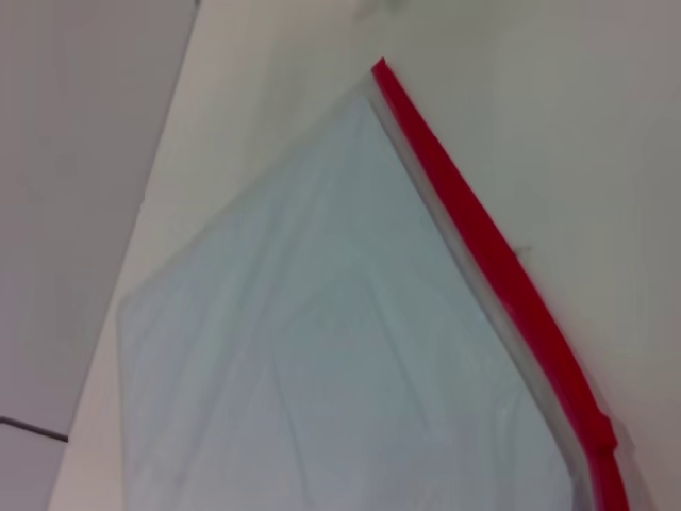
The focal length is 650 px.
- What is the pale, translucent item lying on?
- It is lying on a plain off-white surface.
- Tell me the distance from the viewpoint to the bag located at (320, 352). Answer in a sentence.
- The picture puts the bag located at (320, 352) at a depth of 30.0 cm.
- Is the spot located at (605, 434) further away from the camera than the point at (17, 297)?
- no
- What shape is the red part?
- It is a long, narrow strip.
- Estimate the camera's range to the point at (104, 464). Answer in a sentence.
- From where the picture was taken, the point at (104, 464) is about 38.2 cm away.
- Is the point at (305, 341) in front of the point at (135, 175), as seen from the camera?
- yes
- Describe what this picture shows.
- A pale, translucent pouch-like item with a red strip along one edge lies on an off-white surface, with a grey area off to the left.
